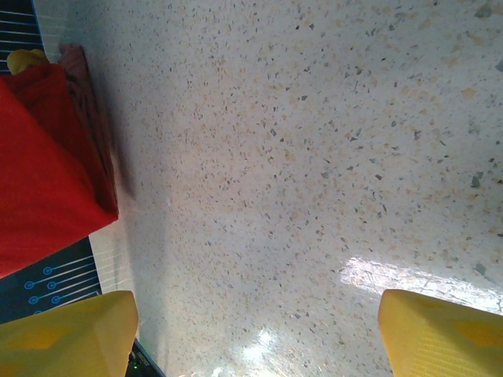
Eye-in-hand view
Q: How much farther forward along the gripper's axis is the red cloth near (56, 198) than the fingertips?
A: The red cloth near (56, 198) is 22.6 cm ahead.
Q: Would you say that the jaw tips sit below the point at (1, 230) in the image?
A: Yes.
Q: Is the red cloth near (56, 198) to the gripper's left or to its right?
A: Left, as far as I can tell.
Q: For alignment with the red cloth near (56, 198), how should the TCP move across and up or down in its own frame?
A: It's 21.6 cm left and 8.1 cm down.
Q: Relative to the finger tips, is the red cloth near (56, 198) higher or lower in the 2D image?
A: In the 2D image, the red cloth near (56, 198) appears higher than the finger tips.
